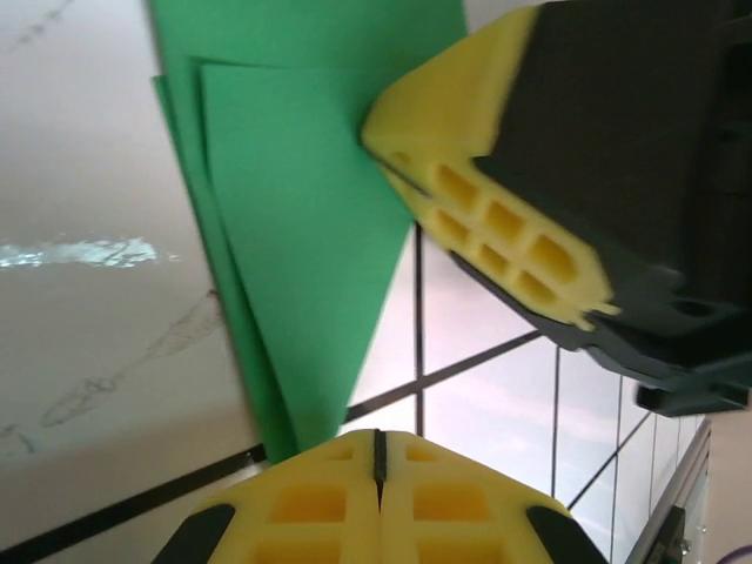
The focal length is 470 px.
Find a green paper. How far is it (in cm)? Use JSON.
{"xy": [317, 222], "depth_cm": 10.3}
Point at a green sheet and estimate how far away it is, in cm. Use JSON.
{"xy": [390, 35], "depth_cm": 11.4}
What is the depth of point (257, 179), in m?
0.091
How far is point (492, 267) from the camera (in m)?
0.110
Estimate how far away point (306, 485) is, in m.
0.071
